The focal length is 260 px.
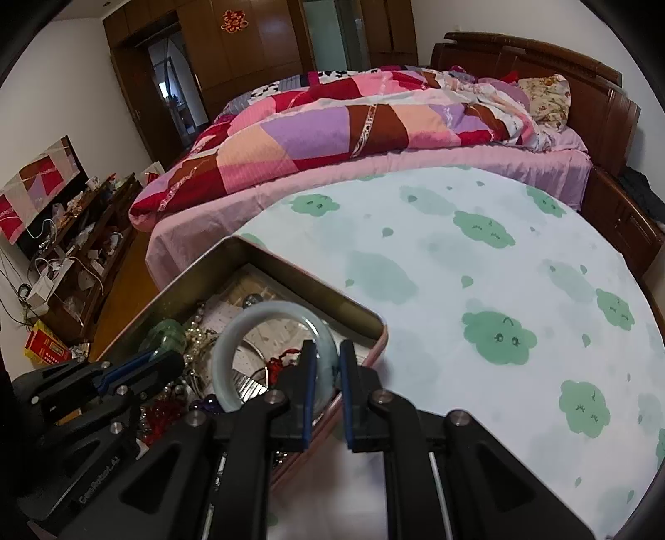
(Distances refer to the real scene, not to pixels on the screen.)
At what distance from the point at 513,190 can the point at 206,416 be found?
0.37 m

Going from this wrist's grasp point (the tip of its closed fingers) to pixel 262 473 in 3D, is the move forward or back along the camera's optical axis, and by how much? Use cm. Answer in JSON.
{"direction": "back", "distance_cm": 8.1}

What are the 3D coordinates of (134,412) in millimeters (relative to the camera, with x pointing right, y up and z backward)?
(-92, -62, -86)

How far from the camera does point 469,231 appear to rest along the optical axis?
0.725 feet

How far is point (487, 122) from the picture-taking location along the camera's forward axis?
0.66 metres

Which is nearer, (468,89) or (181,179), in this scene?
(181,179)

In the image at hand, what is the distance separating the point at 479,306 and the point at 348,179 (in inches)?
21.98

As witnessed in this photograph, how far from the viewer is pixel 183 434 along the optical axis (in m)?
0.06

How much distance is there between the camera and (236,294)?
0.21 m

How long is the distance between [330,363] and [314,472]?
0.255ft

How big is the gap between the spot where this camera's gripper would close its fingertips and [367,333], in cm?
4.5

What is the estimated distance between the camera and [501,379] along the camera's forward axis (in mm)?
136

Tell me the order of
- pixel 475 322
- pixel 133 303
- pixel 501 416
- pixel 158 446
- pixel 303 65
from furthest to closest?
pixel 303 65, pixel 133 303, pixel 475 322, pixel 501 416, pixel 158 446

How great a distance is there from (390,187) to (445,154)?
548mm

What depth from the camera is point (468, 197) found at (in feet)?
0.82

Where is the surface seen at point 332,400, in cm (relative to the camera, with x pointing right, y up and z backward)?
(0.4, -5.9, -11.8)

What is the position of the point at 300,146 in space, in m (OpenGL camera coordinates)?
(-0.066, 0.377, -0.626)

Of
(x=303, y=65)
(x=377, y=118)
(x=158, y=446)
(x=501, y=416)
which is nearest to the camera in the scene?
(x=158, y=446)

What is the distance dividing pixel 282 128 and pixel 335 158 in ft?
0.60

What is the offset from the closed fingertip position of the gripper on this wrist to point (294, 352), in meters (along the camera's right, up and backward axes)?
(-0.022, -0.011, -0.041)

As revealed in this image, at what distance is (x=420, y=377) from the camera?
0.505 ft

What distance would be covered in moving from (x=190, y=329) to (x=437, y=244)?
0.763 feet

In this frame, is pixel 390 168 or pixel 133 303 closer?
pixel 390 168

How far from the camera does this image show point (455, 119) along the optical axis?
2.194ft

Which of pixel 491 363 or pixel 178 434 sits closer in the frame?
pixel 178 434

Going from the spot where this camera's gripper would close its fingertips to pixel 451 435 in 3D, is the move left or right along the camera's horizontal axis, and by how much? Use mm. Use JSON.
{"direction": "right", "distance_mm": 36}

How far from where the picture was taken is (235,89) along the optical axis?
2.15 m
